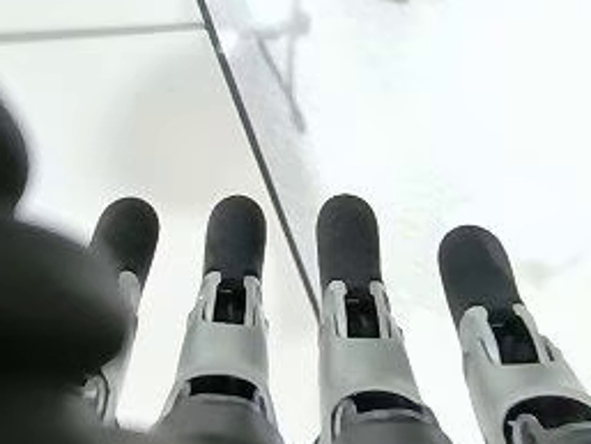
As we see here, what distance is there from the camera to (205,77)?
0.472 meters

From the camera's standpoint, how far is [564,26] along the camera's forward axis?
550mm

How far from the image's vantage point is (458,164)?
1.925 ft

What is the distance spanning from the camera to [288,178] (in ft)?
2.004

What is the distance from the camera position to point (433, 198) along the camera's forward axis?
1.958ft

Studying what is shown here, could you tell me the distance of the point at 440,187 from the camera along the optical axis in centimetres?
59.4

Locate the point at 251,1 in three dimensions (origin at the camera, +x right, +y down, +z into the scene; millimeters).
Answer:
(-38, -189, 582)

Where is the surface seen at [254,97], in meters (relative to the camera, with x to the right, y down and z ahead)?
(-0.037, -0.109, 0.600)

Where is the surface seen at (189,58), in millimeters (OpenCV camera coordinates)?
(-72, -110, 455)

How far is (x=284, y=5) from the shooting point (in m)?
0.578

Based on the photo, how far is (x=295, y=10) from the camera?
578 millimetres

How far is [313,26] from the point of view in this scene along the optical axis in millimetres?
579
